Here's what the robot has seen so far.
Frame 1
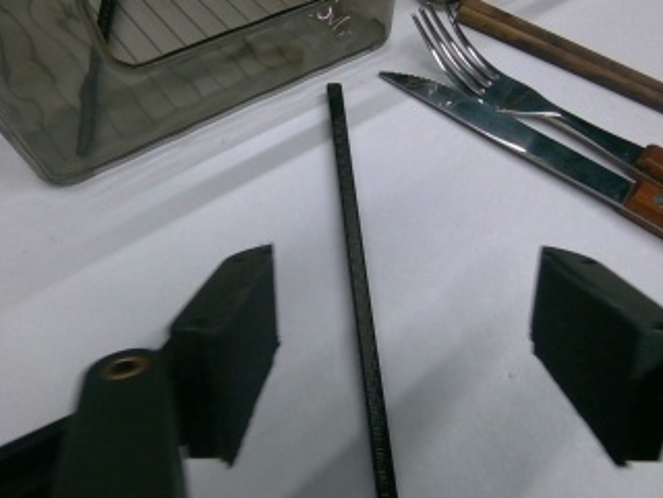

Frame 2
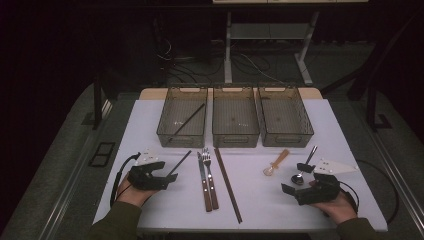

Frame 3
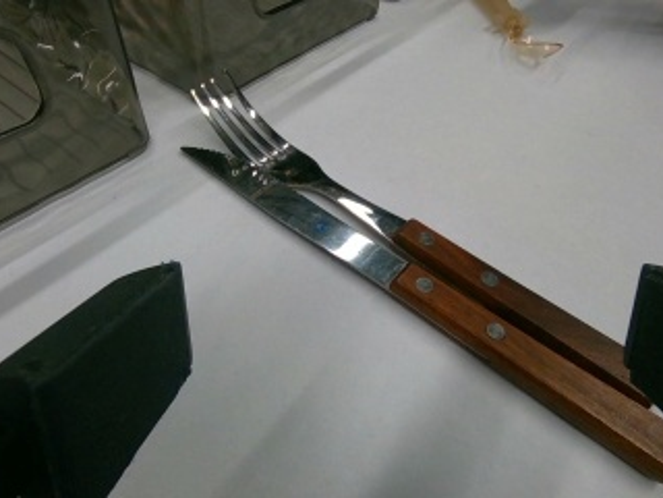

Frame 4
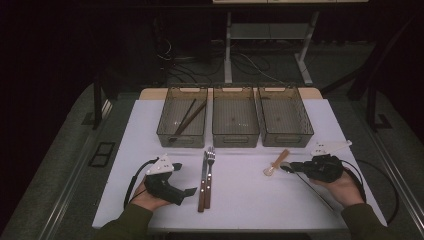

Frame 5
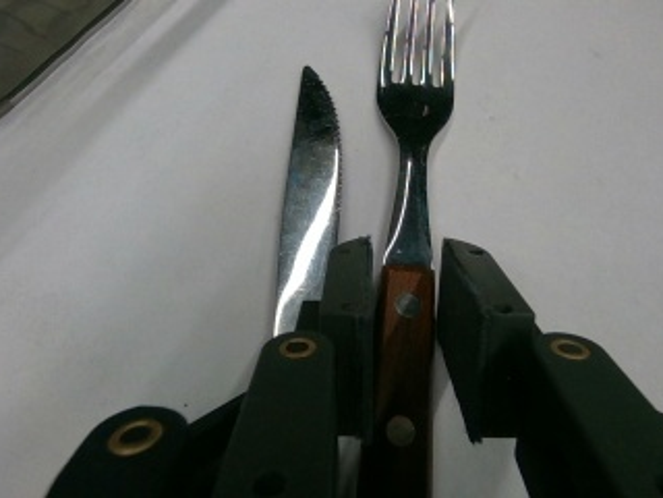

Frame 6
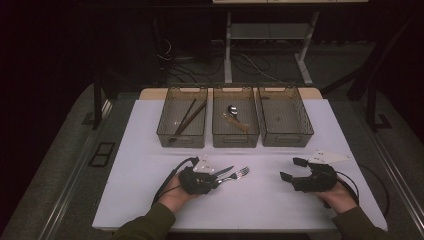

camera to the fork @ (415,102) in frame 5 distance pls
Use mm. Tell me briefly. Looks like 137 mm.
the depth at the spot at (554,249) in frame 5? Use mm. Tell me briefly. 117 mm, roughly.
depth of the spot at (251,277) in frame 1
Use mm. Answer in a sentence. It's roughly 84 mm from the lens.
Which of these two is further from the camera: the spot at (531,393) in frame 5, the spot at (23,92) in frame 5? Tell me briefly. the spot at (23,92) in frame 5
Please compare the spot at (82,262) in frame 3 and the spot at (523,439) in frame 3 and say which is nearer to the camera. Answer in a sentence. The spot at (523,439) in frame 3 is closer.
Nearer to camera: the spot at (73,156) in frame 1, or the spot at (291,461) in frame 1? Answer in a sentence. The spot at (291,461) in frame 1 is closer.
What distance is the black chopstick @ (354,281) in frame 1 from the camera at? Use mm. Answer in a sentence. I'd estimate 139 mm.
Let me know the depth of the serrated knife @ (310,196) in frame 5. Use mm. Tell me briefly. Estimated at 126 mm.
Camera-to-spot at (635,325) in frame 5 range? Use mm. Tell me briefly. Around 108 mm.
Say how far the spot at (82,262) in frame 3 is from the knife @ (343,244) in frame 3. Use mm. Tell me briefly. Looks like 89 mm.
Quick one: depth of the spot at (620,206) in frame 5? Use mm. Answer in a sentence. That's 122 mm.
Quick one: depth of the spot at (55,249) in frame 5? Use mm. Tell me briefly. Approximately 123 mm.
